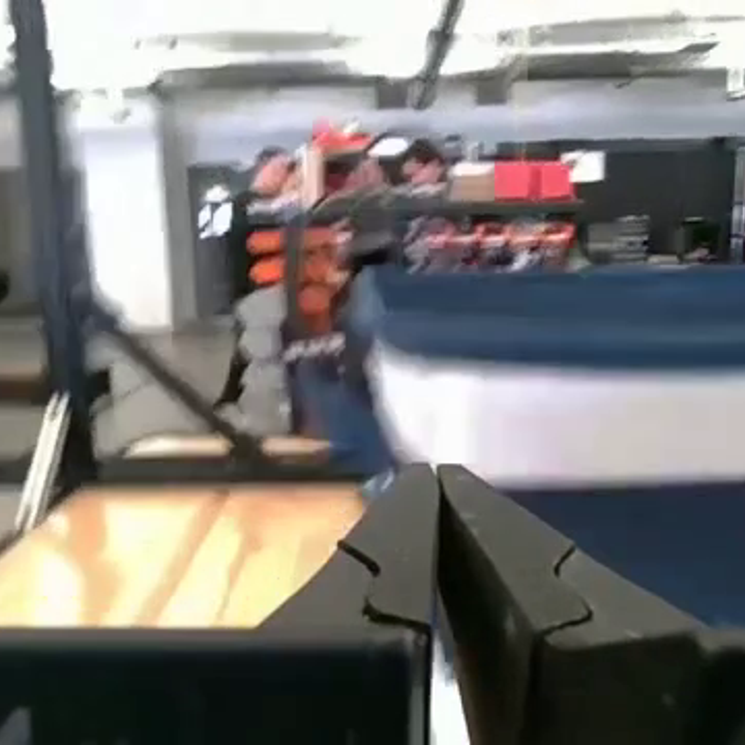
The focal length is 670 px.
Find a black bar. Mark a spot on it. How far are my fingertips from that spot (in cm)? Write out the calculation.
Where the fingertips would meet: at (429, 491), depth ≈ 10.9 cm
Black bar: at (245, 445), depth ≈ 78.7 cm
Ahead = object depth - fingertip depth = 78.7 - 10.9 = 67.8 cm
Right of the fingertips ≈ -15.0 cm
Down from the fingertips ≈ 6.2 cm
Total distance = sqrt(ahead^2 + right^2 + down^2) = sqrt(67.8^2 + (-15.0)^2 + 6.2^2) = 69.7 cm
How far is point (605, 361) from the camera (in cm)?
16.7
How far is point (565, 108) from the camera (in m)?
4.050
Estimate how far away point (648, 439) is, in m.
0.171
